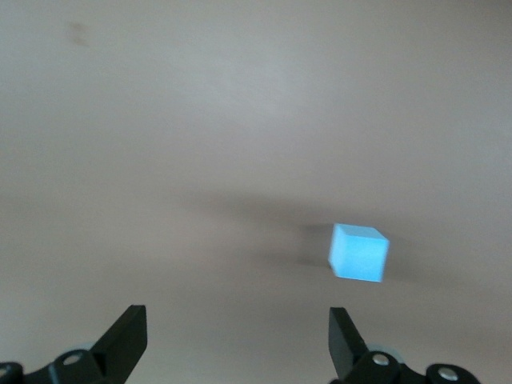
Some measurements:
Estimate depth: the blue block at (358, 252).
Approx. 40.3 centimetres.
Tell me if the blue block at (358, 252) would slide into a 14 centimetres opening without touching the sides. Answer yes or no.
Yes.
